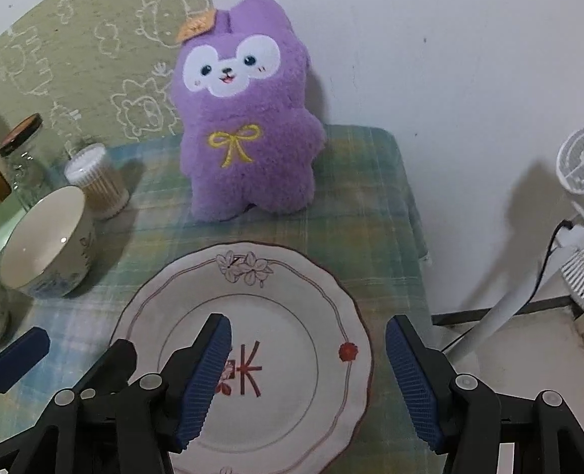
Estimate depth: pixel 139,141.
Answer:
Somewhere near 39.7 cm.
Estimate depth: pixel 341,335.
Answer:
Somewhere near 17.6 cm.
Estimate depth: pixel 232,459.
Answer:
Somewhere near 14.6 cm.
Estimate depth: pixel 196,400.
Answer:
Somewhere near 7.7 cm.
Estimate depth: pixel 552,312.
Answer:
Somewhere near 79.8 cm.
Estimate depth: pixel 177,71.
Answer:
Somewhere near 25.1 cm.
